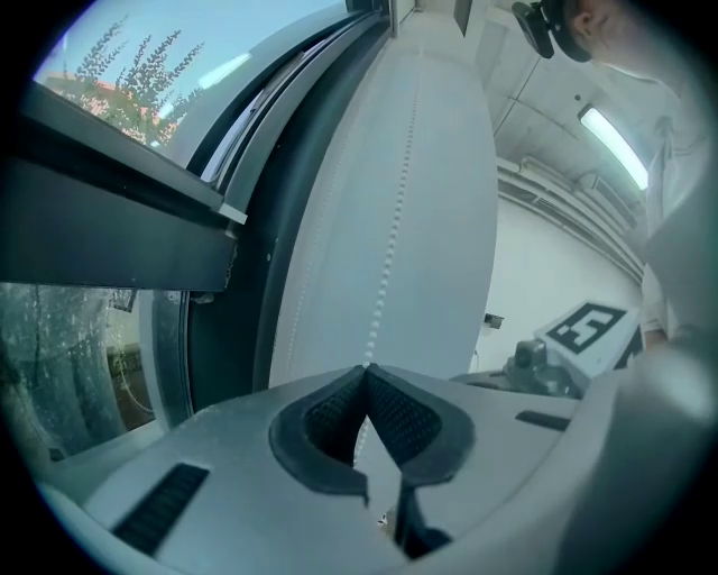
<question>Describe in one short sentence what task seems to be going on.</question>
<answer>A gripper seems to be pulling a beaded cord to work a window blind.</answer>
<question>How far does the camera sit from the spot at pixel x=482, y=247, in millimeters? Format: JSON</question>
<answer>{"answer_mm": 160}</answer>
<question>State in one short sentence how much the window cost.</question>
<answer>I can't tell the window's price from a photo.</answer>
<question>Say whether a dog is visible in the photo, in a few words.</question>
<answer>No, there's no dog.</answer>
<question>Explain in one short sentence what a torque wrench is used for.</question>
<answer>A torque wrench is used to tighten bolts or nuts to a specific torque.</answer>
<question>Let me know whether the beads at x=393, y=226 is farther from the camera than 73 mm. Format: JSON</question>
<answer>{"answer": true}</answer>
